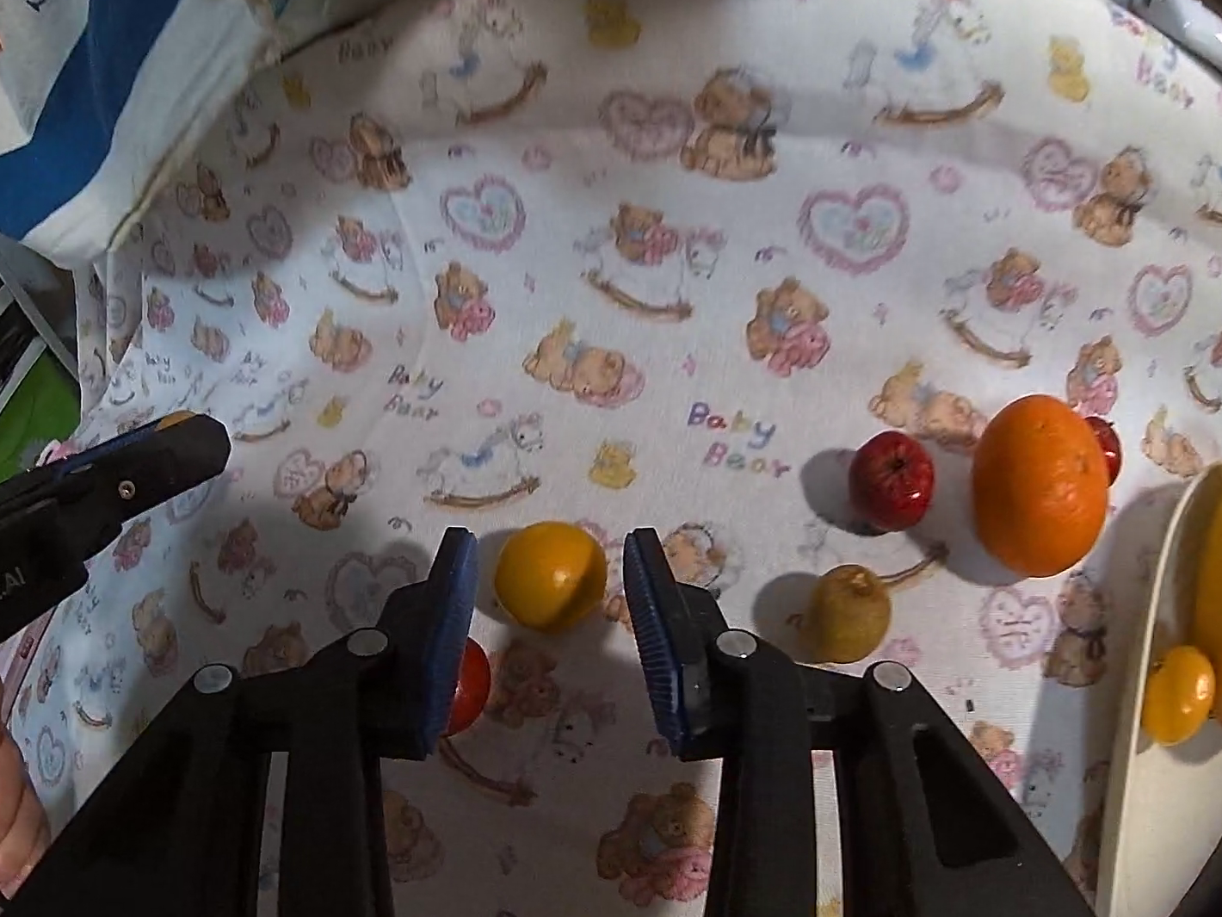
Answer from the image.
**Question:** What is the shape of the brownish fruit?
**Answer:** Rounded, slightly oval

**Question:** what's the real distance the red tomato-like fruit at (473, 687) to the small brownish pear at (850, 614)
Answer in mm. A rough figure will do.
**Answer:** about 91 mm

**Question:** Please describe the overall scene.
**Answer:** Several fruits or fruit-like objects in red, orange, yellow and brown rest on a pale cloth printed with teddy bears, rocking horses and hearts. A black gripper with blue pads extends from the bottom of the view, and another dark device enters from the left. A cream-coloured container holding yellow items is partly visible at the right.

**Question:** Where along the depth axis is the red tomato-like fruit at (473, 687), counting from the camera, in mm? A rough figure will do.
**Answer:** about 116 mm

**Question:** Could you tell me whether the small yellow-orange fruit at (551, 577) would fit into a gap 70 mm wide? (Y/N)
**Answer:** Y

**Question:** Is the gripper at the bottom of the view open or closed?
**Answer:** Open

